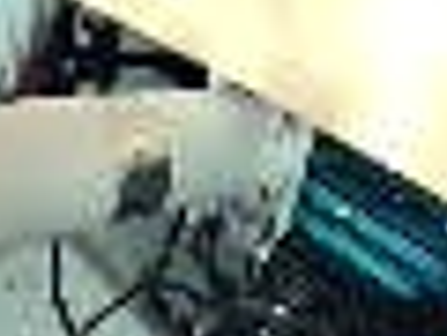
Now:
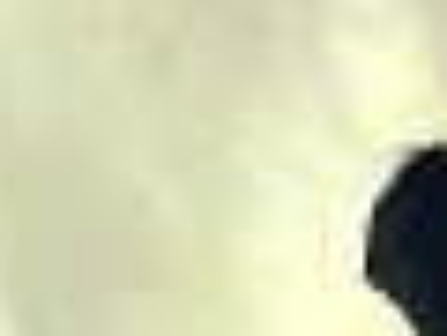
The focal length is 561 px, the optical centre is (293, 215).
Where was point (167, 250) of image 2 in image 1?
out of view
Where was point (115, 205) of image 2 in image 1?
out of view
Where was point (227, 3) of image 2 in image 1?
out of view
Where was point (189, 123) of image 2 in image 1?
out of view
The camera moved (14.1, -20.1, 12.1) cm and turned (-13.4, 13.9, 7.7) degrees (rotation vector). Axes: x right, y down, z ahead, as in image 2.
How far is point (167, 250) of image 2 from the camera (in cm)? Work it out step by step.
Same point in image 1: out of view, so can't triangulate
Depth: about 10.6 cm
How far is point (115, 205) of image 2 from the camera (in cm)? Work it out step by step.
Same point in image 1: out of view, so can't triangulate
Depth: about 10.7 cm
